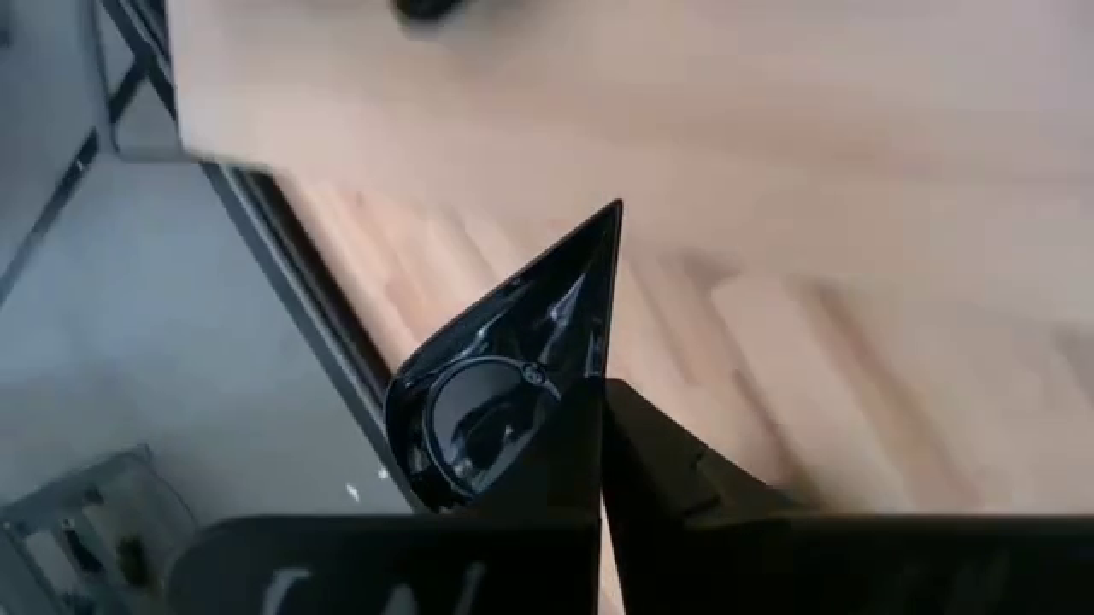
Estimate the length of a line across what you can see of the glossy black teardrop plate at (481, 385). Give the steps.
Real size ≈ 6.9 cm
Opposite edges: (400, 469), (616, 260)
Size in pixels = √((616 − 400)² + (469 − 260)²) = 301 px
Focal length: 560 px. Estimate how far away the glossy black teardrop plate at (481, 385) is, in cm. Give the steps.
Distance from the camera = focal length × real size ÷ size in pixels = 560 × 6.9 ÷ 301 = 12.8 cm
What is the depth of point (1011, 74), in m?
0.138
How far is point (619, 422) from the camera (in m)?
0.084
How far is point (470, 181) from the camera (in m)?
0.209
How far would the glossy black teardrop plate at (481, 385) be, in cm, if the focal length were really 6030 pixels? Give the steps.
Distance from the camera = focal length × real size ÷ size in pixels = 6030 × 6.9 ÷ 301 = 138.2 cm
